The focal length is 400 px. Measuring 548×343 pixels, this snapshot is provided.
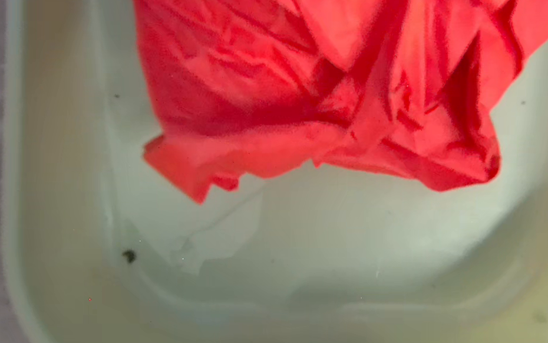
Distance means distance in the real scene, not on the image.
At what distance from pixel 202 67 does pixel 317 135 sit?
0.079 feet

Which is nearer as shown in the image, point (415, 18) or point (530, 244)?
point (415, 18)

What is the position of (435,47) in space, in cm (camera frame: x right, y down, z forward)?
(3.0, -2.1, 6.8)

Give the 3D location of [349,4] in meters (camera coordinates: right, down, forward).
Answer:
(0.013, -0.027, 0.066)

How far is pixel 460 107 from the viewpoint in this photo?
0.077 metres

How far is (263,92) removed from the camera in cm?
7.4

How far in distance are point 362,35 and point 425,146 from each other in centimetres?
2.5

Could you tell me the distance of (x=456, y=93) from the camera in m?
0.076

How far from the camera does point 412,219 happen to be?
3.69 inches

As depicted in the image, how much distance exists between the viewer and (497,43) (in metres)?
0.070

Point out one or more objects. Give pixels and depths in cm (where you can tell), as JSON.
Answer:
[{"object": "crumpled red paper scrap", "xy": [332, 28], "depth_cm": 6.7}, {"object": "pale green dustpan", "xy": [332, 336]}]

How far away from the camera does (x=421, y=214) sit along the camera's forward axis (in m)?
0.093

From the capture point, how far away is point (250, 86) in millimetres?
75

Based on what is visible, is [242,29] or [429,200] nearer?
[242,29]

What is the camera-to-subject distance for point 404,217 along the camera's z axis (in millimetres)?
94

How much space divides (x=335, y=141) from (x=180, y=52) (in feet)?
0.105
